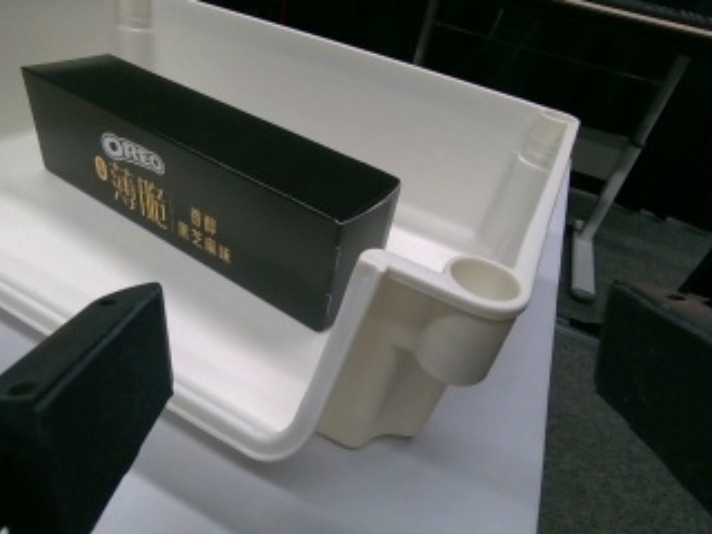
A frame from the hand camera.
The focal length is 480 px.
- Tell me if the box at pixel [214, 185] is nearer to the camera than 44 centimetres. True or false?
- True
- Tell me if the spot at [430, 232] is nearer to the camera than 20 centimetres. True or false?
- False
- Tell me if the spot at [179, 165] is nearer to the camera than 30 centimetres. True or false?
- True
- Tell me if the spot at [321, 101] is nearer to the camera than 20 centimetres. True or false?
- False
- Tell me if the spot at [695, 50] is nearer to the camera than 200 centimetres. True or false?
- True
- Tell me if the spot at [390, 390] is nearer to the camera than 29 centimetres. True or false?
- True
